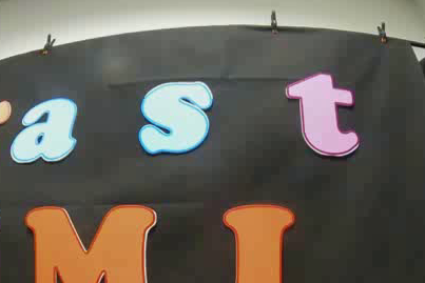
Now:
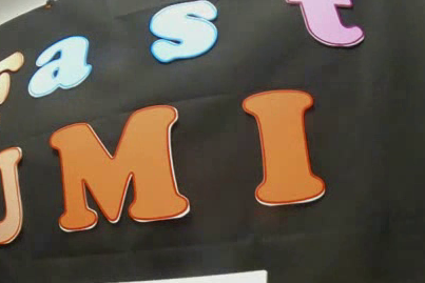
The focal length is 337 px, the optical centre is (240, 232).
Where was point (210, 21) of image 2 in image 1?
[203, 110]
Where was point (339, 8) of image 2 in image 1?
[338, 108]
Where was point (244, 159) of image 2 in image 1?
[217, 272]
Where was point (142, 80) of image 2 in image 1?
[126, 169]
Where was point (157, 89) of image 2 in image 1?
[139, 183]
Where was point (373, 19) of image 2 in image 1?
[372, 122]
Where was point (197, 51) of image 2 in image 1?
[186, 145]
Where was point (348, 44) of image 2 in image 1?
[340, 154]
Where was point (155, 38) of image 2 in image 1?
[145, 122]
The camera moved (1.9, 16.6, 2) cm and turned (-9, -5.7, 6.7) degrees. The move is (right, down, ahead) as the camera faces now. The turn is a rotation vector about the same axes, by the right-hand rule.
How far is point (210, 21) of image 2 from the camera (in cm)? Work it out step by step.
Match in image 1: (203, 110)
Lens distortion: too large to triangulate
Estimated depth ≈ 71.9 cm
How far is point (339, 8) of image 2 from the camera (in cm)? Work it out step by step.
Match in image 1: (338, 108)
Lens distortion: too large to triangulate
Estimated depth ≈ 70.0 cm
